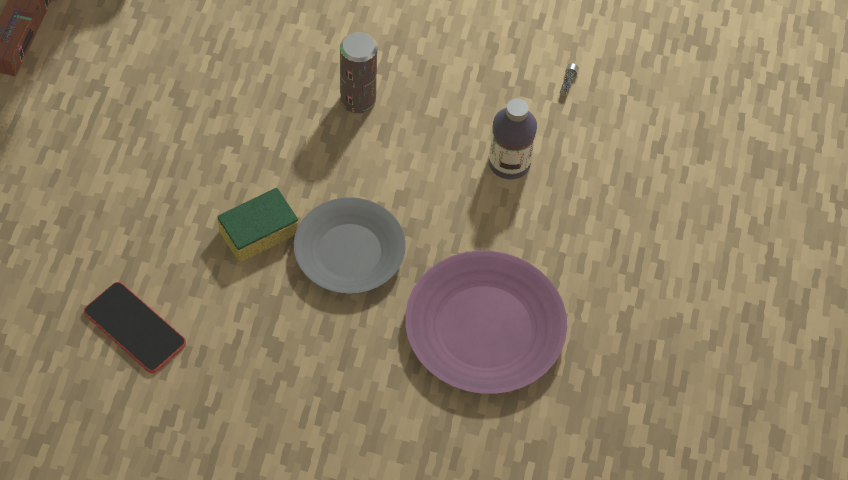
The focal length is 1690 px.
Depth to the plate seen at (486, 322), please. [meters] -> Approx. 2.32 m.
What is the direct line distance between the phone seen at (135, 327) and the plate seen at (486, 322) in meters? -> Approx. 0.48 m.
Check: the sponge seen at (258, 224) nearer than 4.7 m to camera? -> Yep.
How far is pixel (25, 414) from me, looking through this camera in meters? -> Approx. 2.22 m.
Could you work out the distance between the sponge seen at (258, 224) and pixel (497, 341) in meters? -> Approx. 0.37 m.
